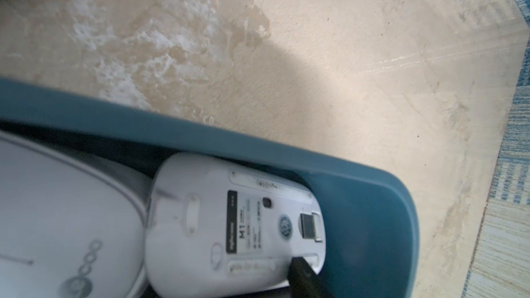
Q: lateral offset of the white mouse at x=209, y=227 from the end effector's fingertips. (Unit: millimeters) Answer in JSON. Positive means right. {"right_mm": -10}
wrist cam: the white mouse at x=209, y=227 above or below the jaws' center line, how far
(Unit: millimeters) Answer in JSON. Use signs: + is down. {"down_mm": -36}
